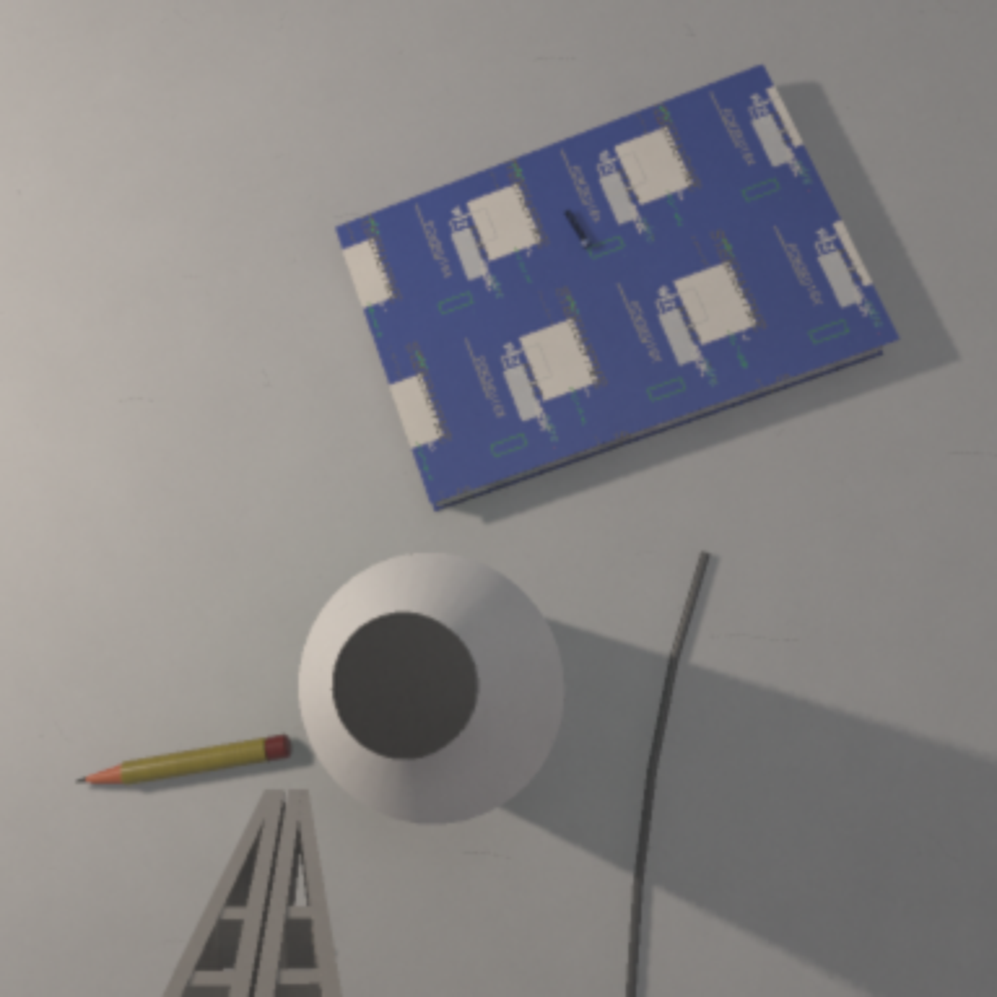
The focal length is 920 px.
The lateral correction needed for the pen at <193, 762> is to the left.
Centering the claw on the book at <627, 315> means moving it 11.2 cm right and 4.9 cm up.
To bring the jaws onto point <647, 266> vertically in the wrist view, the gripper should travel 6.8 cm up.
